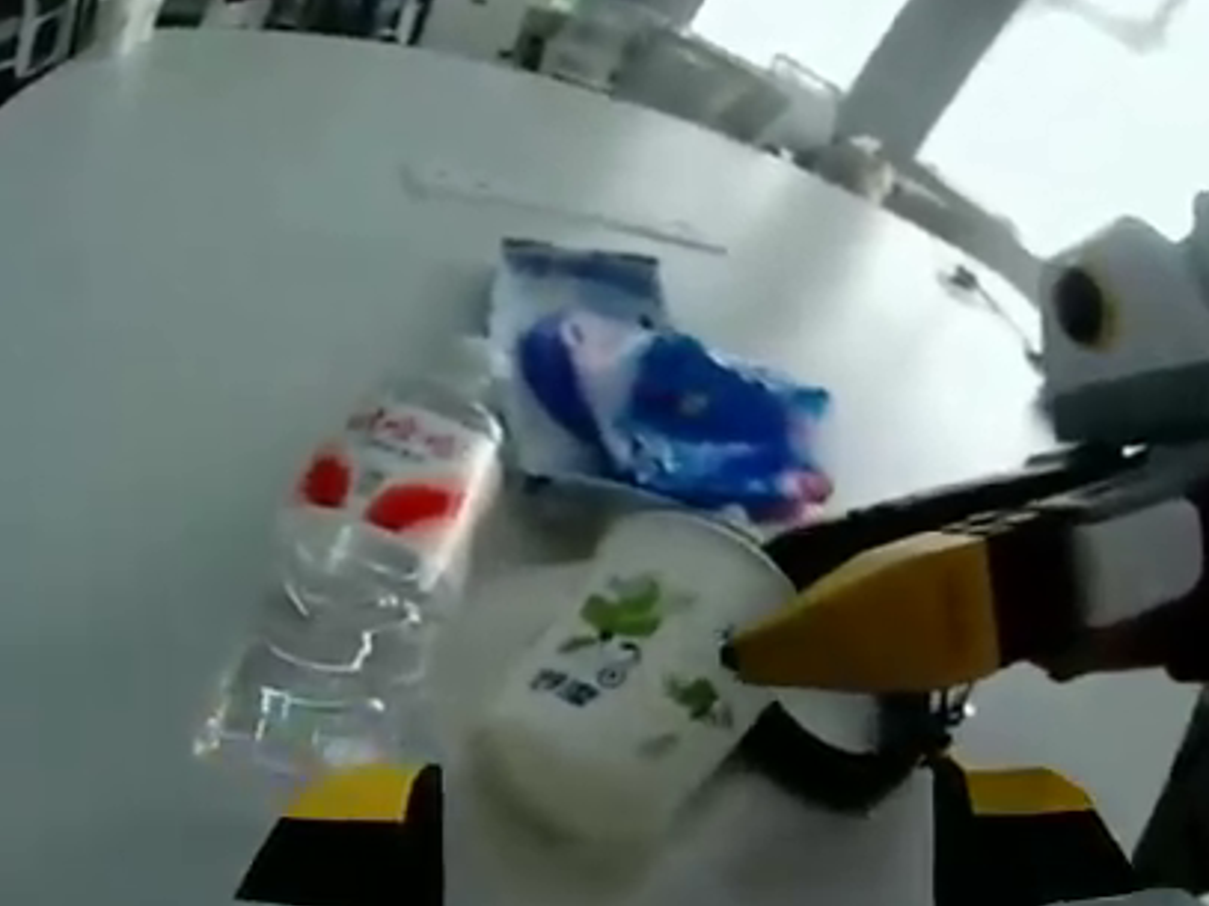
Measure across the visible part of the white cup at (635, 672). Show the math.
Actual size ≈ 5.4 cm
Opposite edges: (560, 618), (735, 745)
Apparent size = √((735 − 560)² + (745 − 618)²) = 216 px
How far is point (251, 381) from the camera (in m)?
0.21
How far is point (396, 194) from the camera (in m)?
0.36
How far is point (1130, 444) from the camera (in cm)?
15.1
